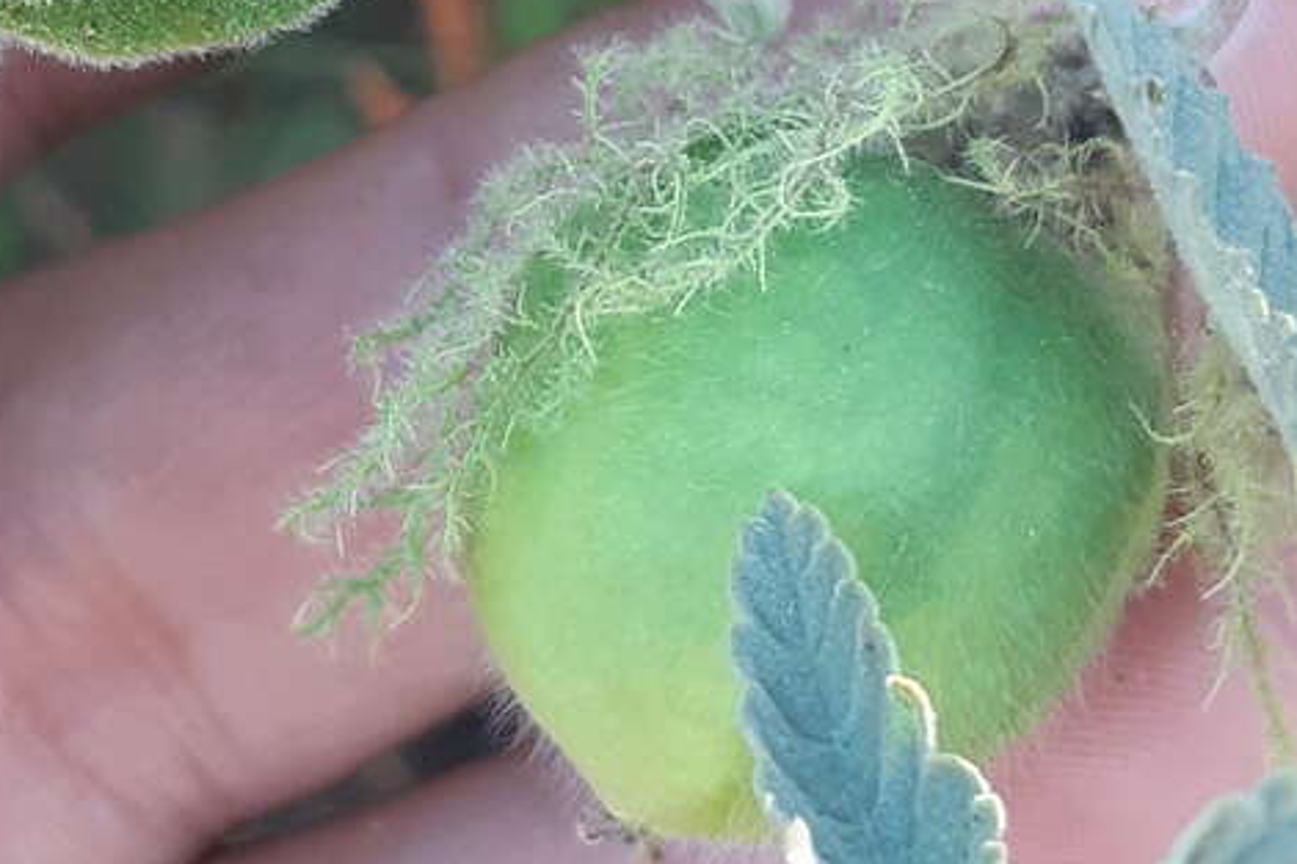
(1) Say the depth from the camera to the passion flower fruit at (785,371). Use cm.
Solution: 18.2 cm
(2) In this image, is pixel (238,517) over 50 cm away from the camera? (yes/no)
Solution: no
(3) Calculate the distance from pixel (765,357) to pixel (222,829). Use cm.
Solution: 8.1 cm
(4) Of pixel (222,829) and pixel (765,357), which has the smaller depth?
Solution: pixel (765,357)
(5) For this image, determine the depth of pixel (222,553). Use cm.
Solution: 24.2 cm
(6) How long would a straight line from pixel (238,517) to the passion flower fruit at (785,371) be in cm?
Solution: 6.2 cm
